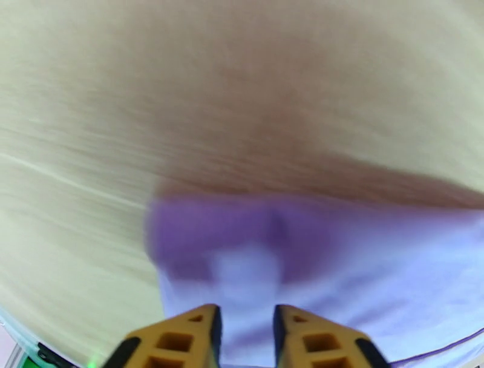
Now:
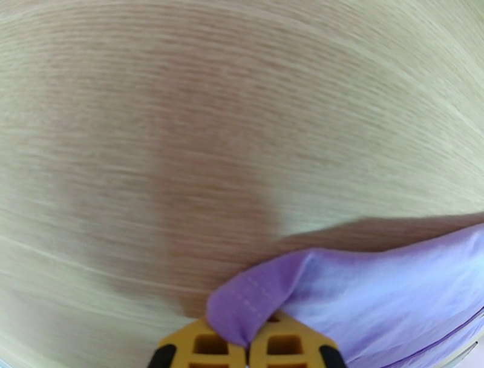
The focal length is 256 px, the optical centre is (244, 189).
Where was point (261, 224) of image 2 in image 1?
[184, 135]
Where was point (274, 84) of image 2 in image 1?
[195, 11]
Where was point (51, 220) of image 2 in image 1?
[38, 133]
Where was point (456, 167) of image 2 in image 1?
[434, 111]
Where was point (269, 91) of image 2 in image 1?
[191, 17]
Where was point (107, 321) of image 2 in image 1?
[69, 236]
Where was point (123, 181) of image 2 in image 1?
[85, 96]
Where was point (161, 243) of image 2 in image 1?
[107, 150]
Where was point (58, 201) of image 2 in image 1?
[44, 117]
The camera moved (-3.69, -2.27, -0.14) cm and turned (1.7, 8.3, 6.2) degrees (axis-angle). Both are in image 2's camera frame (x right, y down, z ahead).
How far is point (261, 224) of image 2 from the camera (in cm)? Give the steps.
Match in image 1: (184, 135)
Lens distortion: small
Corrected for the turn = (184, 135) rotated by (-1.7, -8.3, -6.2) degrees = (138, 150)
Disparity in x = 138 - 261 = -123 px
Pixels from centre = 138 - 244 = -106 px
Depth = (focal length * move right - pixels from centre * move ahead) / disparity = (256 * (-3.69) - (-106) * (-0.14)) / (-123) = (-944.64 - 14.84) / (-123) = -959.48 / (-123) = 7.8 cm
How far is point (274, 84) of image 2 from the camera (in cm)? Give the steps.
Match in image 1: (195, 11)
Lens distortion: too large to triangulate
Estimated depth: about 6.0 cm
